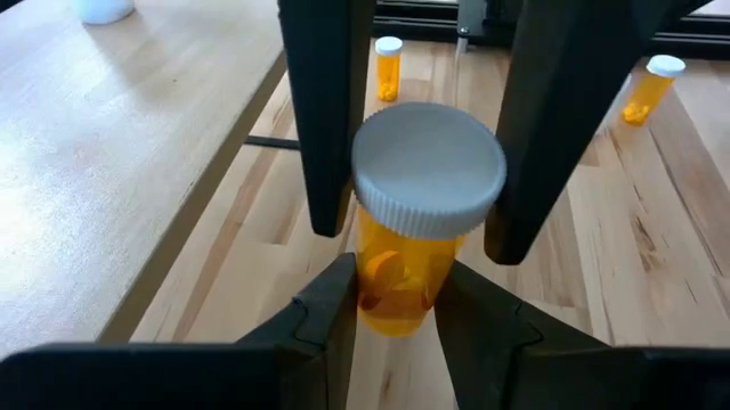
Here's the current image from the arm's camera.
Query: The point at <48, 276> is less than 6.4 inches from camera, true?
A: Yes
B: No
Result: A
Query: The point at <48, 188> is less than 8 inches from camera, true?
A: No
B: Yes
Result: B
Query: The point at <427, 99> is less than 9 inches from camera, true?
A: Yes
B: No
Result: B
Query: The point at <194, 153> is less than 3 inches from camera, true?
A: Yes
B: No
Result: B
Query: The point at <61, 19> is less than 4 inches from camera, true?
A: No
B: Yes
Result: A
